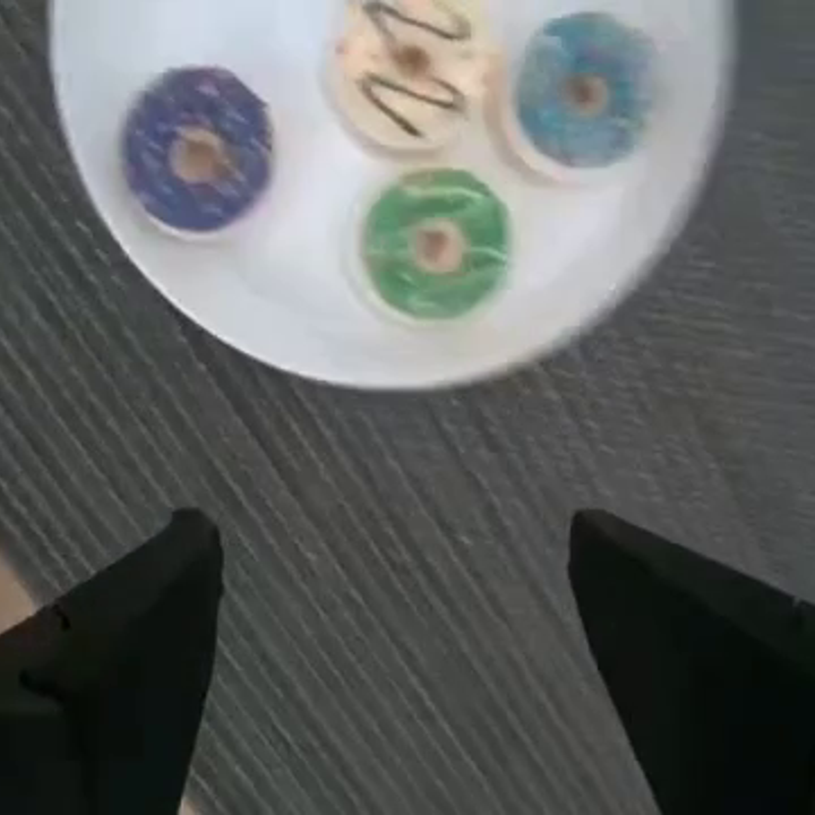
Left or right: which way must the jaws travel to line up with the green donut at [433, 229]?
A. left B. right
B.
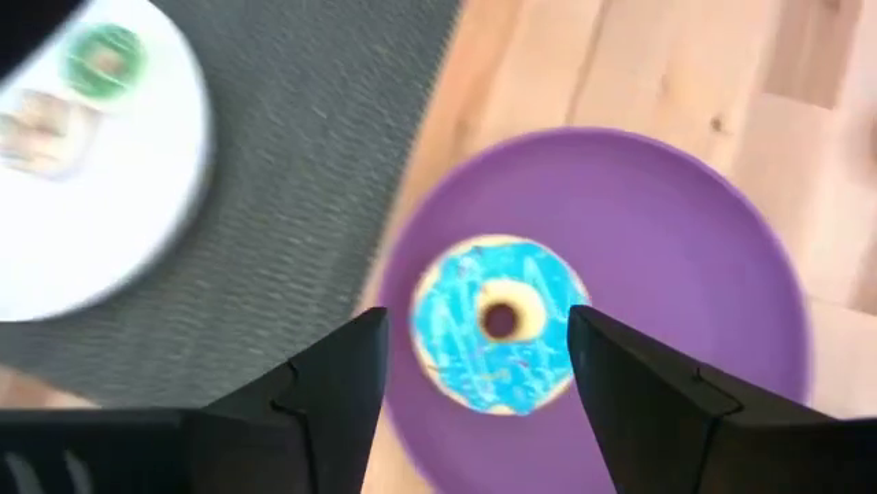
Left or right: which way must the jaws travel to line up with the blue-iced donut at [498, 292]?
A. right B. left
A.
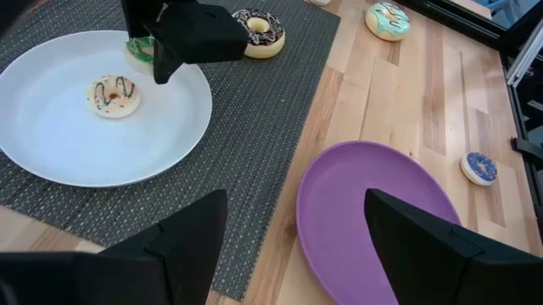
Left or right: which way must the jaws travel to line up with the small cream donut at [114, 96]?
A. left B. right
A.
